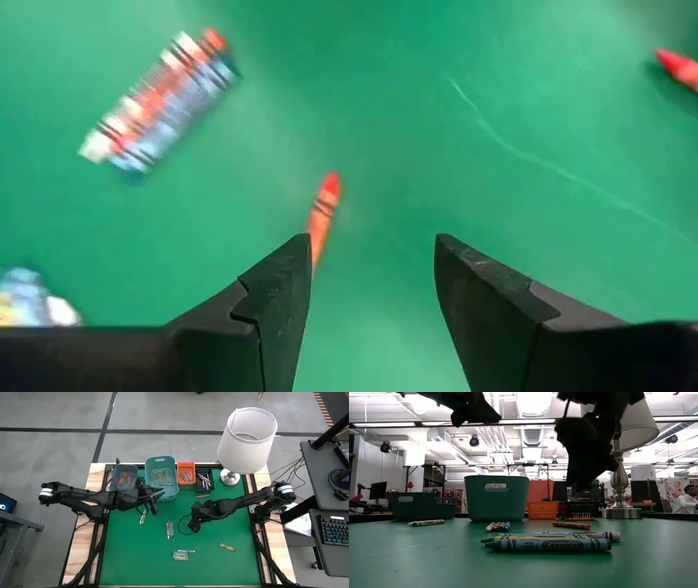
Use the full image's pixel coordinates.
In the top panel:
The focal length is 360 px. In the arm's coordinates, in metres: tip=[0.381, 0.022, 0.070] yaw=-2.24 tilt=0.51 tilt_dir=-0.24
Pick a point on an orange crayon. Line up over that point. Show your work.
Orange crayon: at (322, 212)
Going straight down, the gripper lands at: (400, 244)
Offset right in the image ≈ -0.039 m
Offset up in the image ≈ 0.015 m
Image right, in the arm's axes = (cos(yaw), sin(yaw)) = (cos(-2.24), sin(-2.24)) = (-0.620, -0.784)
Image up, in the arm's axes = (-sin(yaw), cos(yaw)) = (0.784, -0.620)
Move = offset right × image right + offset up × image up = -0.039 × (-0.620, -0.784) + 0.015 × (0.784, -0.620) = (0.036, 0.021) m
New position = tip + move = (0.381, 0.022) + (0.036, 0.021) = (0.417, 0.043) m
Length of the move = √(0.036² + 0.021²) = 0.042 m
Lined up before the move (within 0.02 m)? 0.042 ≥ 0.02, so no
